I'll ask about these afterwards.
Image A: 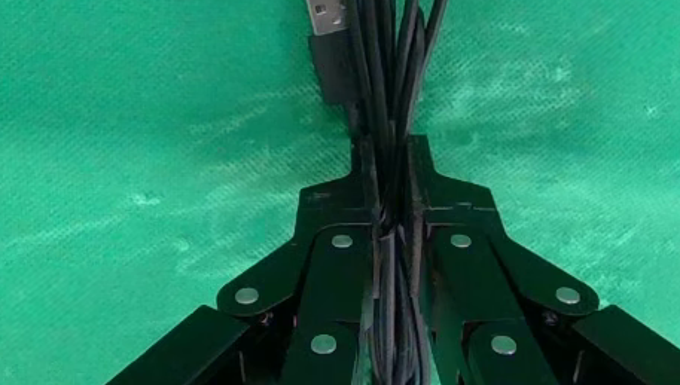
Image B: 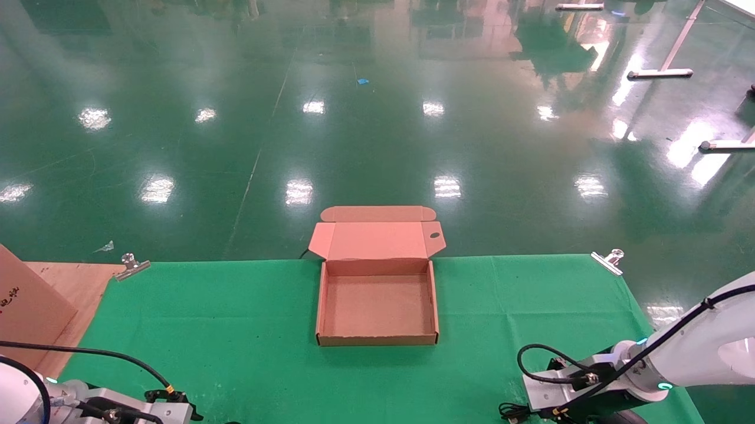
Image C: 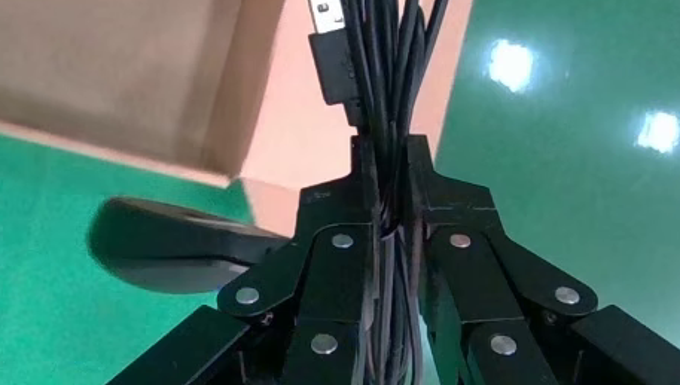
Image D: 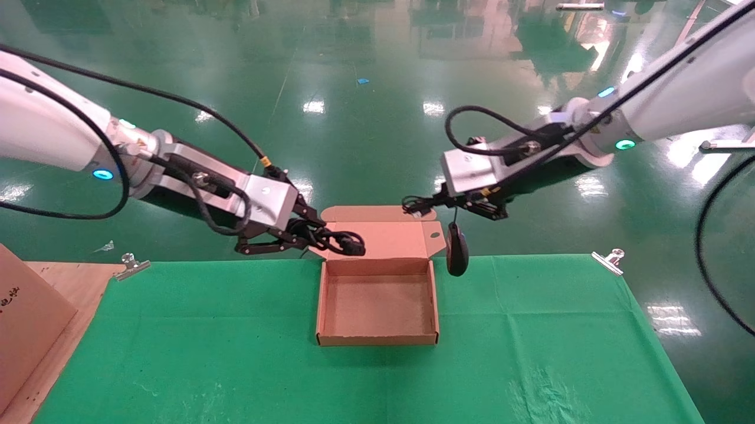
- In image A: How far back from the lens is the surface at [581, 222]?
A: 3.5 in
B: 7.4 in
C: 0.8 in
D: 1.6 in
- B
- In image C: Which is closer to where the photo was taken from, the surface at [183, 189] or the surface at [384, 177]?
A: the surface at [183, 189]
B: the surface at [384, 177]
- B
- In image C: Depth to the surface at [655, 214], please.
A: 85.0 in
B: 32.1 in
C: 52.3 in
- B
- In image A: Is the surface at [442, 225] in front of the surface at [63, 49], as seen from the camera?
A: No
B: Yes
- B
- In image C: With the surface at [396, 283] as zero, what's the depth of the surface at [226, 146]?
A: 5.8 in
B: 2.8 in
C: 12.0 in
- C
